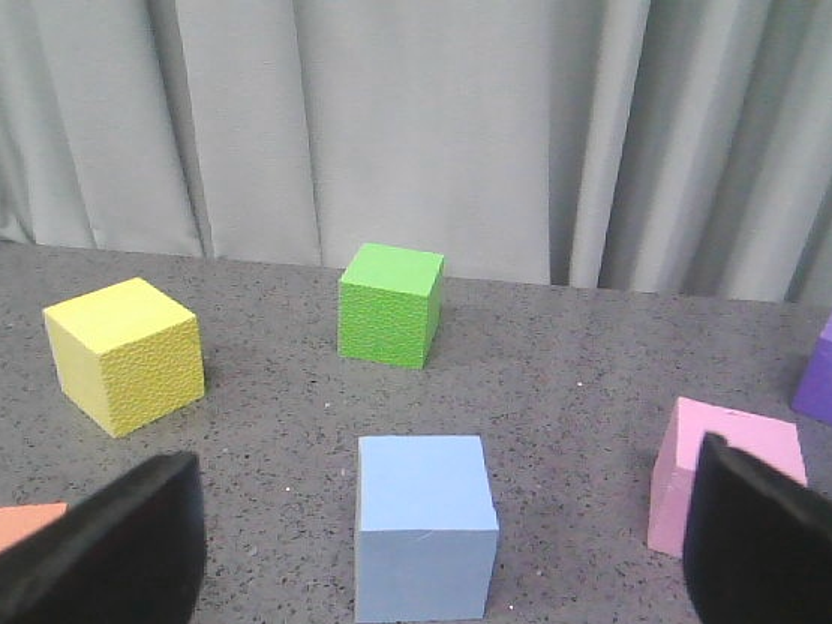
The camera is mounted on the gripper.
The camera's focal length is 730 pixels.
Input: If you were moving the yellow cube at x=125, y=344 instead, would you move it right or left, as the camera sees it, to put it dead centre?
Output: Right.
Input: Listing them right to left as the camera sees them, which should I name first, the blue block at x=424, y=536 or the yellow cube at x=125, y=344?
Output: The blue block.
